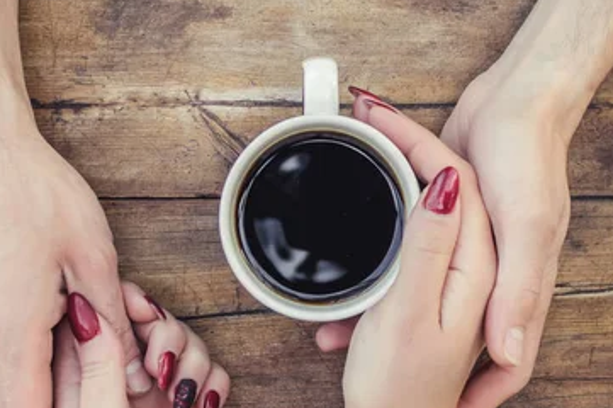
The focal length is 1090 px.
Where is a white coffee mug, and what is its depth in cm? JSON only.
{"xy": [294, 128], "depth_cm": 47.0}
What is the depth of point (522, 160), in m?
0.475
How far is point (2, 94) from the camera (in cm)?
49.9
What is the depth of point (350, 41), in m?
0.533
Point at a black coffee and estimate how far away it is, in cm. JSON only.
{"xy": [320, 218], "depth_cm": 49.7}
